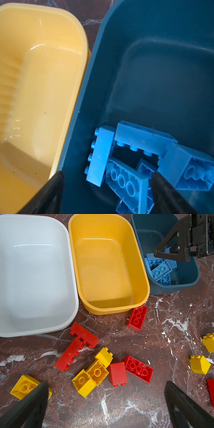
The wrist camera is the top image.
Question: Work out how far the dark teal tub @ column 180, row 27 is from the spot at pixel column 86, row 181.
Answer: 21.3 cm

Question: Work out how far the spot at pixel column 53, row 180 is from the spot at pixel column 114, row 198.
Answer: 12.1 cm

Question: Work out how far the spot at pixel column 118, row 137 is from the spot at pixel column 118, row 206.
Answer: 7.9 cm

Question: Work out how far the spot at pixel column 7, row 12 is from the spot at pixel column 23, row 55.
Answer: 6.6 cm

Question: Along the viewing direction, how far away is the dark teal tub @ column 180, row 27?
Answer: 13.5 cm

